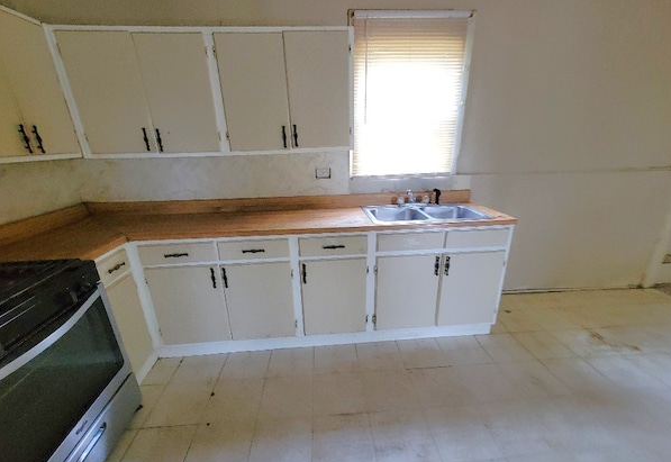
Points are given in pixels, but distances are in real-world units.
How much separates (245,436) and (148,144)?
1.89 m

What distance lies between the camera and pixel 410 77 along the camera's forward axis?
2.16 meters

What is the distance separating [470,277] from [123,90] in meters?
2.64

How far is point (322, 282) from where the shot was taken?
6.64ft

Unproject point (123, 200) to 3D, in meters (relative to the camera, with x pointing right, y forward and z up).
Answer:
(-1.66, 2.28, 0.24)

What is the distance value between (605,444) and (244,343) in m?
2.17

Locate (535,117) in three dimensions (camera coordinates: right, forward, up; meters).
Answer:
(1.63, 2.31, 0.93)

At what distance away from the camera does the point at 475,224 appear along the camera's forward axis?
195 centimetres

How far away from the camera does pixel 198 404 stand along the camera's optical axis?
5.78 ft

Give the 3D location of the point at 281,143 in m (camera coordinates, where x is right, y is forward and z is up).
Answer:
(-0.38, 2.01, 0.61)

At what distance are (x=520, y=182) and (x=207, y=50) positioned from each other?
8.55 feet

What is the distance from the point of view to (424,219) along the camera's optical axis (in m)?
2.15

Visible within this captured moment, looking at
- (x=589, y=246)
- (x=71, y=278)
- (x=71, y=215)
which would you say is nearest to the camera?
(x=71, y=278)

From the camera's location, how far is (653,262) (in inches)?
108

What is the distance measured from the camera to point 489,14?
2.06 metres

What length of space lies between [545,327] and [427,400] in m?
1.31

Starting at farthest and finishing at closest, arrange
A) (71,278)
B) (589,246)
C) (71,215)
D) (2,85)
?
(589,246) → (71,215) → (2,85) → (71,278)

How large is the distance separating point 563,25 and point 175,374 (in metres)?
3.76

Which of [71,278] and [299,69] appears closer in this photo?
[71,278]

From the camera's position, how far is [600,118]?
2.34m

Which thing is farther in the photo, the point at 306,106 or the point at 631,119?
the point at 631,119

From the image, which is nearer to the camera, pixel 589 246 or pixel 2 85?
pixel 2 85

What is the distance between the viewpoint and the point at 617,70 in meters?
2.23
